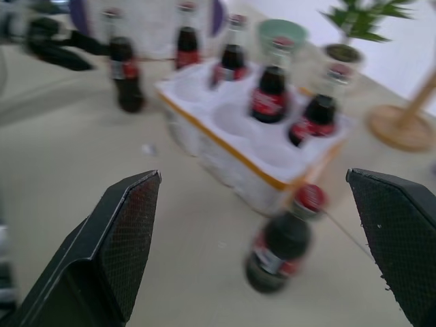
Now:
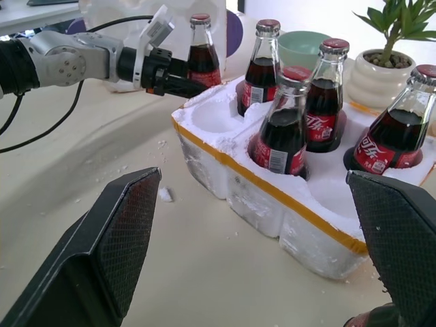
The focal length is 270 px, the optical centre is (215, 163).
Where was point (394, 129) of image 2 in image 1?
[318, 109]
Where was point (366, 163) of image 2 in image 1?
[299, 133]
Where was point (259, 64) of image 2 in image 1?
[231, 50]
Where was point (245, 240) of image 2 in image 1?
[208, 186]
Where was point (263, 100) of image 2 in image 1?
[232, 79]
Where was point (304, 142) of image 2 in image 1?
[256, 114]
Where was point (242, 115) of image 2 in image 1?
[213, 89]
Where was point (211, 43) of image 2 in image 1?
[195, 27]
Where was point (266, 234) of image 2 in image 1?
[224, 183]
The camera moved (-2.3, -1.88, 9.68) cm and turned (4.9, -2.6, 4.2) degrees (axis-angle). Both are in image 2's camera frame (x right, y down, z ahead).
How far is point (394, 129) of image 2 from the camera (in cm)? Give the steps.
Match in image 1: (318, 109)
Lens distortion: small
With the camera's turn undone = (318, 109) rotated by (-4.9, 2.6, -4.2) degrees = (327, 124)
Disparity in x = 327 - 394 = -67 px
Pixels from centre = 327 - 215 = 112 px
Depth = (focal length × move right - pixels from centre × move ahead) / disparity = (270 × (-2.3) - 112 × 9.68) / (-67) = (-621 - 1084.16) / (-67) = -1705.16 / (-67) = 25.5 cm
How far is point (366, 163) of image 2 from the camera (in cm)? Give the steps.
Match in image 1: (299, 133)
Lens distortion: small
With the camera's turn undone = (299, 133) rotated by (-4.9, 2.6, -4.2) degrees = (310, 149)
Disparity in x = 310 - 366 = -56 px
Pixels from centre = 310 - 215 = 95 px
Depth = (focal length × move right - pixels from centre × move ahead) / disparity = (270 × (-2.3) - 95 × 9.68) / (-56) = (-621 - 919.6) / (-56) = -1540.6 / (-56) = 27.5 cm
